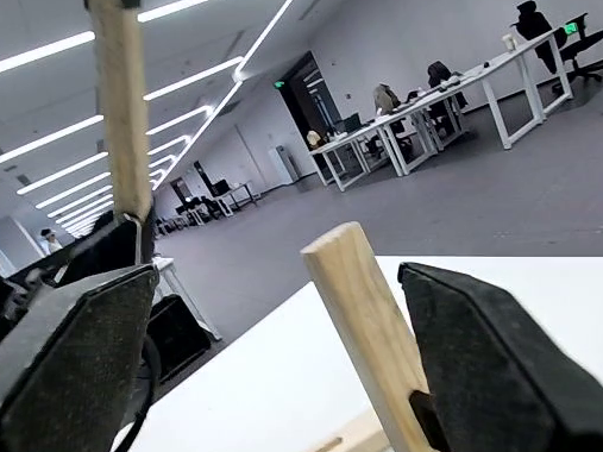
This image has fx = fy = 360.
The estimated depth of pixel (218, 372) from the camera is 0.640 m.
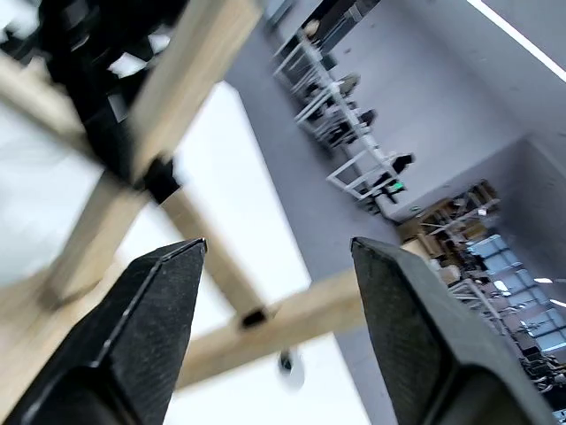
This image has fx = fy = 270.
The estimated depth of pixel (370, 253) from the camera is 0.080 m.
